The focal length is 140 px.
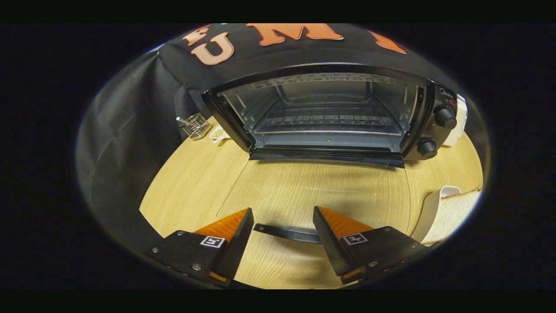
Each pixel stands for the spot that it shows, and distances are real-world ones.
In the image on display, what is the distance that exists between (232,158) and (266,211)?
7.95 inches

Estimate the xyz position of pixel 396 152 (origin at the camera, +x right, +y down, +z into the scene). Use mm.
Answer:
(196, -19, 184)

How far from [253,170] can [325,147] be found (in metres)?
0.164

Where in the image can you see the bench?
(195, 174)

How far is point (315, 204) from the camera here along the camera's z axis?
0.211 m

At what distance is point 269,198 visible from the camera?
0.824 feet

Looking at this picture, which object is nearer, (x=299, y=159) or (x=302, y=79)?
(x=302, y=79)

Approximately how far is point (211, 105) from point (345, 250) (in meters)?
0.299

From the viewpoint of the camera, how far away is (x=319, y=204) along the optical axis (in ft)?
0.685

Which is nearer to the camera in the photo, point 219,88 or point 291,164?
point 219,88

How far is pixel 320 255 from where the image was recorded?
6.04 inches

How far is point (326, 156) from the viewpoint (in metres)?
0.247

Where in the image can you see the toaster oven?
(330, 113)

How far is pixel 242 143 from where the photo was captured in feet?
1.073

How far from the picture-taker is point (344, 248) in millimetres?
66

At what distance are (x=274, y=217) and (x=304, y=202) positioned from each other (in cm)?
5.7

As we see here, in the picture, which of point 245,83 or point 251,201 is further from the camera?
point 251,201

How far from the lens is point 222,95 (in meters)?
0.218

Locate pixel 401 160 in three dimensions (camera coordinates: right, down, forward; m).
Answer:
(0.202, -0.003, 0.177)
